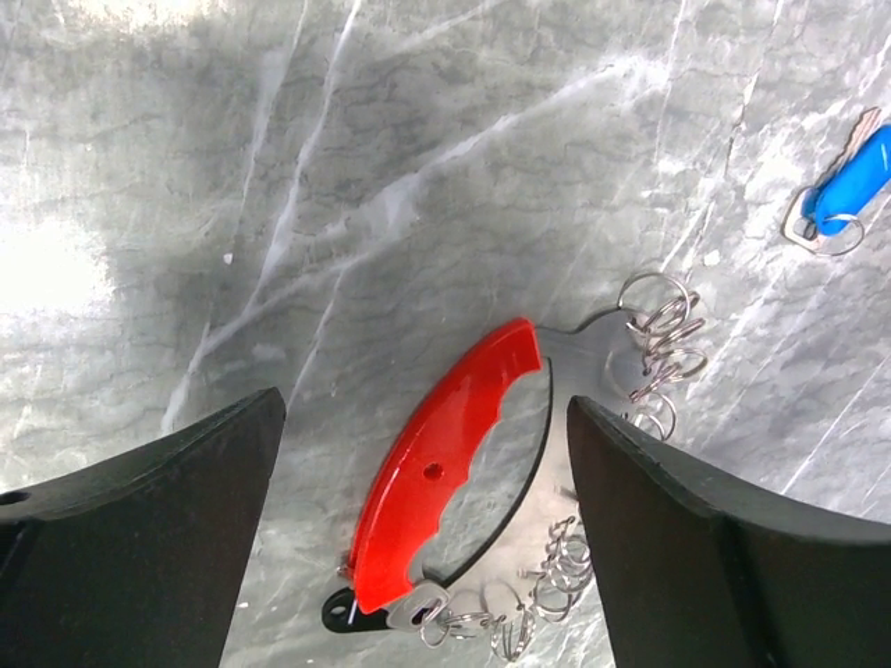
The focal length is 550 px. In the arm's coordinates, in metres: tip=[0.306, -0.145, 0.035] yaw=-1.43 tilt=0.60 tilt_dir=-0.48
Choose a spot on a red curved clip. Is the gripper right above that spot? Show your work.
Red curved clip: pixel (439, 466)
Where the gripper would land: (395, 363)
Error right in the picture ~ 0.014 m
Error up in the picture ~ -0.040 m
Picture right, in the arm's axes = (cos(yaw), sin(yaw)) = (cos(-1.43), sin(-1.43)) = (0.140, -0.990)
Picture up, in the arm's axes = (-sin(yaw), cos(yaw)) = (0.990, 0.140)
Move = error right * picture right + error up * picture up = 0.014 * (0.140, -0.990) + (-0.040) * (0.990, 0.140) = (-0.038, -0.019) m
Goal = tip + move = (0.306, -0.145) + (-0.038, -0.019) = (0.268, -0.164) m
Length of the move = sqrt((-0.038)**2 + (-0.019)**2) = 0.042 m
Lined up (within 0.02 m)? 0.042 >= 0.02, so no
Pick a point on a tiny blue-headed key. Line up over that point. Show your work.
Tiny blue-headed key: pixel (848, 183)
Where the gripper would land: (395, 363)
Error right in the picture ~ 0.173 m
Error up in the picture ~ 0.050 m
Picture right, in the arm's axes = (cos(yaw), sin(yaw)) = (cos(-1.43), sin(-1.43)) = (0.140, -0.990)
Picture up, in the arm's axes = (-sin(yaw), cos(yaw)) = (0.990, 0.140)
Move = error right * picture right + error up * picture up = 0.173 * (0.140, -0.990) + 0.050 * (0.990, 0.140) = (0.074, -0.164) m
Goal = tip + move = (0.306, -0.145) + (0.074, -0.164) = (0.380, -0.309) m
Length of the move = sqrt(0.074**2 + (-0.164)**2) = 0.180 m
Lined up to begin with (within 0.02 m)? 0.180 >= 0.02, so no
